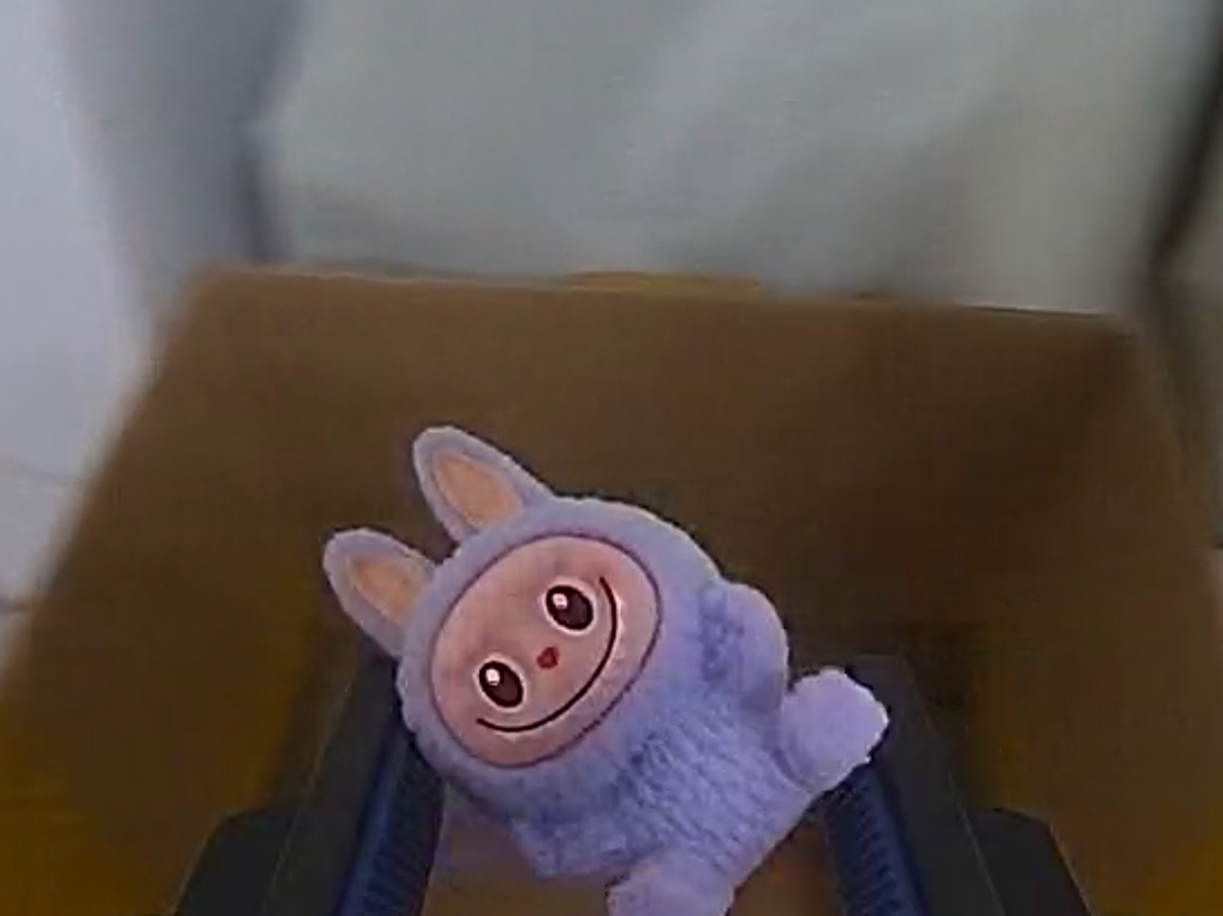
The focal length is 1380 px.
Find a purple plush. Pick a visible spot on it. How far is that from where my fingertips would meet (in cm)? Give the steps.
Where the fingertips would meet: at (627, 685), depth: about 13.1 cm
Purple plush: at (585, 681), depth: about 10.0 cm
Forward = object depth - fingertip depth = 10.0 - 13.1 = -3.1 cm
Right of the fingertips: about -0.3 cm
Down from the fingertips: about -0.8 cm
Total distance = sqrt(forward^2 + right^2 + down^2) = sqrt((-3.1)^2 + (-0.3)^2 + (-0.8)^2) = 3.2 cm
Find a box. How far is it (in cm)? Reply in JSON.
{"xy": [971, 500], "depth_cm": 37.9}
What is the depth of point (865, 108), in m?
0.318
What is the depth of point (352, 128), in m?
0.337
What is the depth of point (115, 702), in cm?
29.4
